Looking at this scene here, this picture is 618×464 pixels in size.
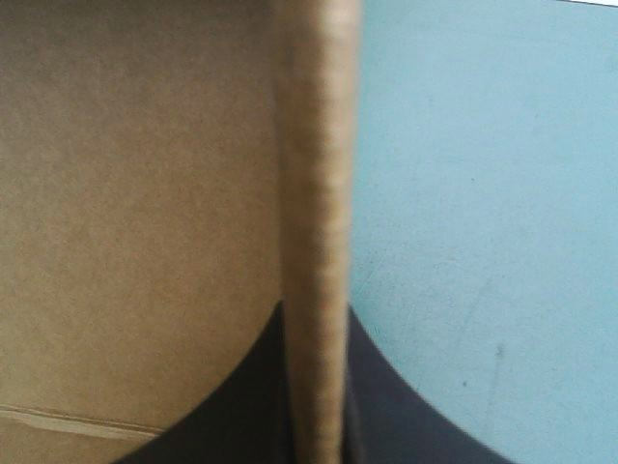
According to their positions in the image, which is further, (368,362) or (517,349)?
(517,349)

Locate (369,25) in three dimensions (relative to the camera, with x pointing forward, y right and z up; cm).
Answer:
(49.8, 6.4, 19.1)

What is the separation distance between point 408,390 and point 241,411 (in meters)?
0.028

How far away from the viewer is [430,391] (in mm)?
369

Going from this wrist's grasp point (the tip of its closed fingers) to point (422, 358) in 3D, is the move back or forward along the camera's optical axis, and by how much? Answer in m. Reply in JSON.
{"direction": "forward", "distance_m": 0.256}

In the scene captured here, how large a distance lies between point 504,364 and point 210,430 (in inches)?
14.06

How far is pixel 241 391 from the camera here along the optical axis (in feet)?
0.256

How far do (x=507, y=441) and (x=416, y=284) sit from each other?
0.129 metres

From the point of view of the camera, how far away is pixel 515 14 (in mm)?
482

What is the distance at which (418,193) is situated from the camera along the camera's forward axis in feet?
1.401

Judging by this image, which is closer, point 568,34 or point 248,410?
point 248,410

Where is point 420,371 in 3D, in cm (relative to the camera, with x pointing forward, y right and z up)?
(37.5, 8.8, -12.7)

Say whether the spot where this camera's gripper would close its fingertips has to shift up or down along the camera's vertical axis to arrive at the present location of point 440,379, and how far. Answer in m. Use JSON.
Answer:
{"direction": "down", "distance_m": 0.099}

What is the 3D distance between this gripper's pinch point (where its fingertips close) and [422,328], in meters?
0.286

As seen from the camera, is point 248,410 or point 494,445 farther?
point 494,445

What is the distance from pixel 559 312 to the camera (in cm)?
37.9

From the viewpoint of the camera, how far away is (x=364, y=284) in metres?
0.404

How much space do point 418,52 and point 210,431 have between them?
470mm

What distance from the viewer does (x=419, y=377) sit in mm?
374

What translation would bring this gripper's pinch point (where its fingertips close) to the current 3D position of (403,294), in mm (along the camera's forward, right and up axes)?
(275, 78, -38)

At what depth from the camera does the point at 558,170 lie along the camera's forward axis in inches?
16.54

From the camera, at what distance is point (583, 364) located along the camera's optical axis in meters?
0.364

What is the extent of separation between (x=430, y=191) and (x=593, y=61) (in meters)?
0.204

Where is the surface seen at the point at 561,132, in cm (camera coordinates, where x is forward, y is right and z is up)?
(43.2, 22.8, 6.9)
